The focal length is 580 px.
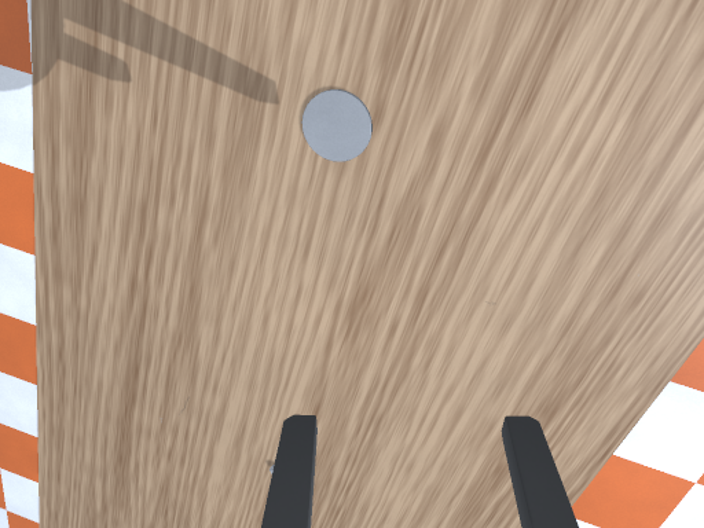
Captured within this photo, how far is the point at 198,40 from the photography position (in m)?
0.198

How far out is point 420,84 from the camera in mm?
186

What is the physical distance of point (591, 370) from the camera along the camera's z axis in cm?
22.0

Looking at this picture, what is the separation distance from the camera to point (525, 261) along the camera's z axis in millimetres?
206

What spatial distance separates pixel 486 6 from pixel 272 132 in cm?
8.2

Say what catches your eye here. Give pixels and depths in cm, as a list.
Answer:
- coin [337, 125]: 19.8 cm

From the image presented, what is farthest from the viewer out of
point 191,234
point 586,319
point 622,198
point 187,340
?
point 187,340

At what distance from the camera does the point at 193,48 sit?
0.655 feet

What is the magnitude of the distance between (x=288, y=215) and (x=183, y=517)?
210 millimetres

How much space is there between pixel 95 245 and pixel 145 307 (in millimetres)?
35

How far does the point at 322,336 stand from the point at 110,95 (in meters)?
0.125

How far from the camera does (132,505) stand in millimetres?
337

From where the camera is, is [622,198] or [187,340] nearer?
[622,198]

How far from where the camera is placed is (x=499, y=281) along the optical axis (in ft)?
0.695

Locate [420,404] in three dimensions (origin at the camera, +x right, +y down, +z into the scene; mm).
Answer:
(29, 61, 248)

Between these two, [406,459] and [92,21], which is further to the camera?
[406,459]

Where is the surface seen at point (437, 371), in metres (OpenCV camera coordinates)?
(0.035, 0.045, 0.238)

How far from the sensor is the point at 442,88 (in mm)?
185
